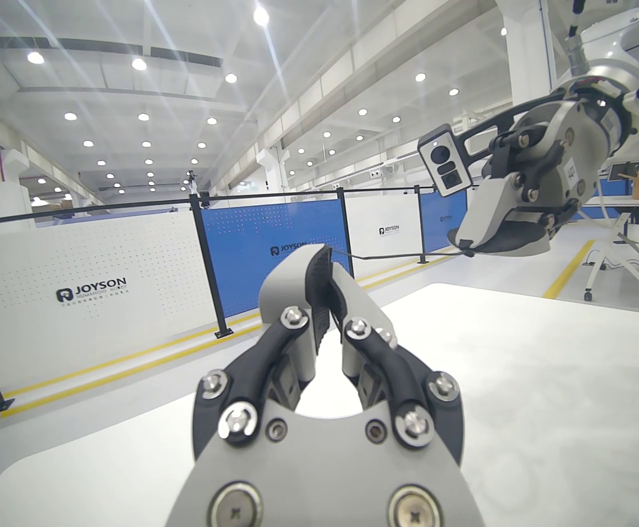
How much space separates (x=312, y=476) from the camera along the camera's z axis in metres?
0.050

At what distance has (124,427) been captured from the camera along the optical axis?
0.331m

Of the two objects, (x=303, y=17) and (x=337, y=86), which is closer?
(x=303, y=17)

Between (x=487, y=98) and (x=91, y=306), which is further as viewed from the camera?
(x=487, y=98)

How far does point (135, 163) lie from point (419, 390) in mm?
7678

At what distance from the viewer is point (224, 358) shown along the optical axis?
1.606 meters

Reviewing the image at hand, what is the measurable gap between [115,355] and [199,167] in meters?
5.966

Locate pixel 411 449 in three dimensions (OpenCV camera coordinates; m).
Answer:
(0.020, 0.044, 0.054)

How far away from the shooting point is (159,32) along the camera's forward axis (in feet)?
9.881

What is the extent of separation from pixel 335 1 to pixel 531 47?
2.765 meters

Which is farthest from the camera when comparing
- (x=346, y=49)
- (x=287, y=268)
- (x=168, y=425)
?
(x=346, y=49)

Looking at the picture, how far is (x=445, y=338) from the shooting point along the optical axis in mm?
454

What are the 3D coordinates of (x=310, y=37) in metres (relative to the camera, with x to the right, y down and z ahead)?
(-0.244, -3.637, 3.653)

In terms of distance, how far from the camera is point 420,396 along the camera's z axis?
0.065m

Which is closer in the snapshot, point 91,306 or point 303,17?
point 91,306

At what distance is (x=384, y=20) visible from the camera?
354.7 cm

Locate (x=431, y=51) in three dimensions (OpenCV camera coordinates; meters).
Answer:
(1.905, -3.826, 4.069)

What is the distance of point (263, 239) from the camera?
2155mm

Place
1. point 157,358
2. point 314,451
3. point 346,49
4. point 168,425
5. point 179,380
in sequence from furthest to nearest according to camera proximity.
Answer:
point 346,49 > point 157,358 > point 179,380 > point 168,425 > point 314,451

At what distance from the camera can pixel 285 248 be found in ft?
7.474

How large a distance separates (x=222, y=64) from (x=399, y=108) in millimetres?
3454

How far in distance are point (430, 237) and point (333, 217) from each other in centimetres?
165.1

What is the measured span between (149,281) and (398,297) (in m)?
2.101
